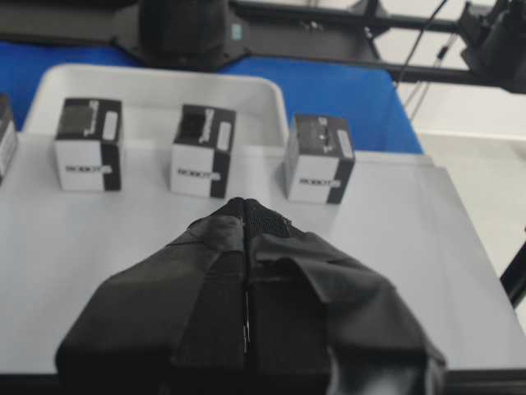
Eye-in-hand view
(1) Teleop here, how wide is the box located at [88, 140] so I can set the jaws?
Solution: roughly 49 millimetres
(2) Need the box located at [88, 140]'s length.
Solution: Roughly 76 millimetres at its longest.
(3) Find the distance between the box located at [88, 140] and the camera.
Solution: Roughly 396 millimetres.
